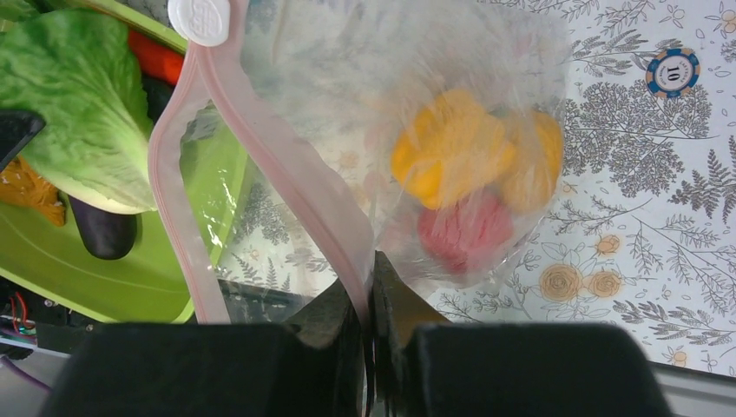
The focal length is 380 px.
1. If the picture were gradually cropped from its left side, which of the yellow pepper at (x=453, y=155) or the green lettuce at (x=69, y=69) would survive longer?
The yellow pepper.
2. To line the green lettuce at (x=69, y=69) up horizontally with the yellow pepper at (x=453, y=155) in the image, which way should it slide, right or left?
Right.
3. With a dark bar growing down from the image's top, would the green lettuce at (x=69, y=69) stay uncovered longer than the yellow pepper at (x=453, y=155)?
No.
